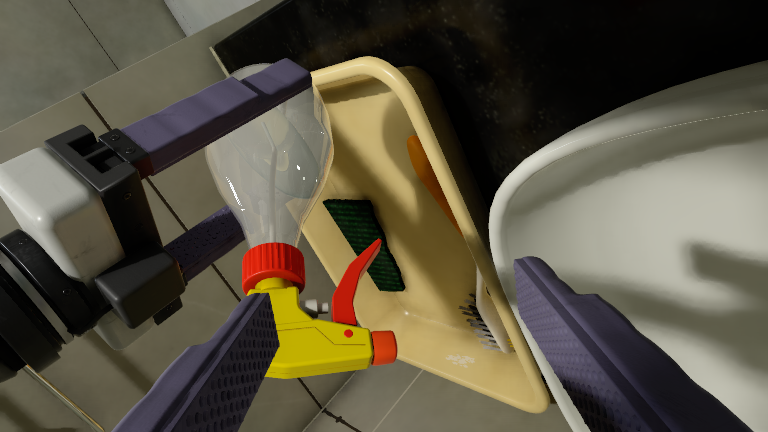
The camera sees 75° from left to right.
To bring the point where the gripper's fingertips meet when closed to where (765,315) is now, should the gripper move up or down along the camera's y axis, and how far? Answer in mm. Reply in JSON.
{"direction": "down", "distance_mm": 32}

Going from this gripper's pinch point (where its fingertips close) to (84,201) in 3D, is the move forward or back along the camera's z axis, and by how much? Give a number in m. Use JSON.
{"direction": "forward", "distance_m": 0.021}

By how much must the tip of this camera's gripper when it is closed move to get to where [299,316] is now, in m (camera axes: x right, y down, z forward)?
(-0.048, 0.017, 0.059)

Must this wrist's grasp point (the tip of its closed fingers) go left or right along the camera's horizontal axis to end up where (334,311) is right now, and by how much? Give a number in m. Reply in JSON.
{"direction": "left", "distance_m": 0.031}

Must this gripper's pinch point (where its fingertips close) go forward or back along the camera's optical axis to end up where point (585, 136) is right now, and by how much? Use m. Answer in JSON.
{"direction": "forward", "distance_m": 0.022}

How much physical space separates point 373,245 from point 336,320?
0.055 meters

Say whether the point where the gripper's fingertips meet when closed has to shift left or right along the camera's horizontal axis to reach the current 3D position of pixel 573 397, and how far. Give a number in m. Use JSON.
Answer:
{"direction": "right", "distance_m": 0.048}

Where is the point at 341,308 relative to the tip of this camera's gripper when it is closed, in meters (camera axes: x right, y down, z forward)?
(-0.027, 0.015, 0.068)

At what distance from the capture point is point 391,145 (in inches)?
20.98

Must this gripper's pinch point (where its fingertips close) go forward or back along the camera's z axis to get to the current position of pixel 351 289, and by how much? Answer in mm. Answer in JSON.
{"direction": "forward", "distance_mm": 77}

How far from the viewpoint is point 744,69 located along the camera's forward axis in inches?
8.29

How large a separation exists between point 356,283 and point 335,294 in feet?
0.046

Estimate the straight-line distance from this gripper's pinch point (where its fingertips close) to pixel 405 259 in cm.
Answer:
46.1

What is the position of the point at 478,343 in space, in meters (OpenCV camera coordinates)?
(0.121, 0.163, 0.647)

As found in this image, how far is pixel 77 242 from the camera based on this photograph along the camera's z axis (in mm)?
234

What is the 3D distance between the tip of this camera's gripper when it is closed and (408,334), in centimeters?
54.5

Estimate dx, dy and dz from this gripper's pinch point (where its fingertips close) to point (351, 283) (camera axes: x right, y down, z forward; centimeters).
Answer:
(-2.2, 0.3, 7.9)

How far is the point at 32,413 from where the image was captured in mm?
551

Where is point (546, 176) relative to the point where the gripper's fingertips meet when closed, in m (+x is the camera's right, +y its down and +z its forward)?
(0.091, -0.058, 0.090)
